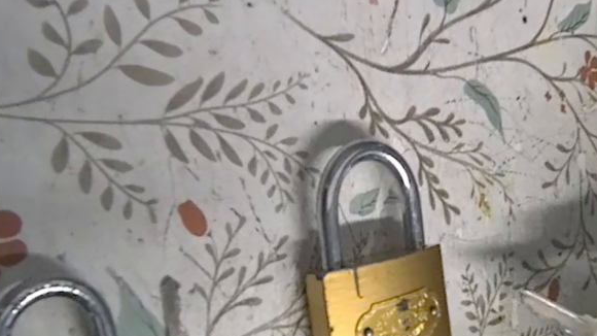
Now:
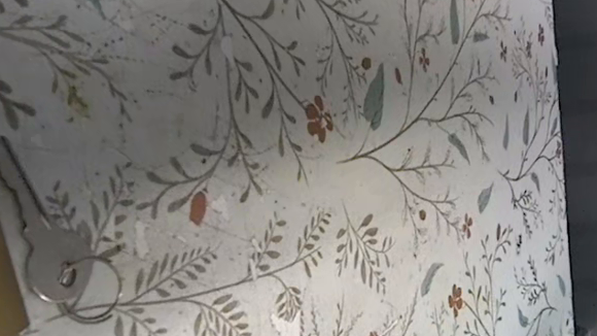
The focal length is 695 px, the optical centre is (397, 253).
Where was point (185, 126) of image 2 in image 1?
[549, 225]
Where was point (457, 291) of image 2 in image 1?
out of view
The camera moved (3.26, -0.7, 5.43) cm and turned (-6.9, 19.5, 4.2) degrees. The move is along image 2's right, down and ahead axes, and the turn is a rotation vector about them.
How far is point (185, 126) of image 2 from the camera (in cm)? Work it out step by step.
Match in image 1: (549, 225)
Lens distortion: small, but non-square pixels can throw off triangulation
Estimated depth ≈ 22.9 cm
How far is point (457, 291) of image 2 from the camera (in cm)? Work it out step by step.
Match in image 1: out of view, so can't triangulate
Estimated depth ≈ 42.2 cm
